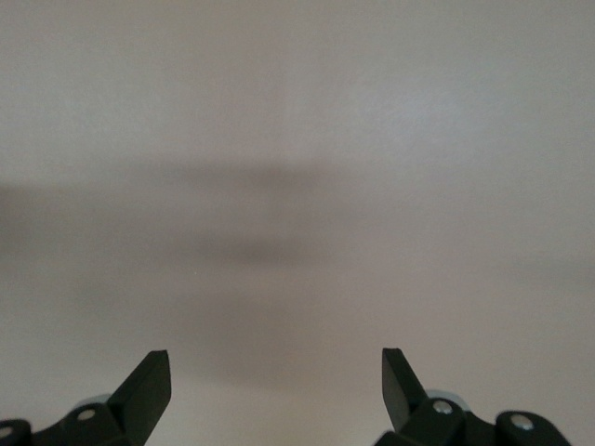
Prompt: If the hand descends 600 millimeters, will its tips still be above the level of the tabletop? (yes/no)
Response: no

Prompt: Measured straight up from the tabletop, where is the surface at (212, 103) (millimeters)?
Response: 0

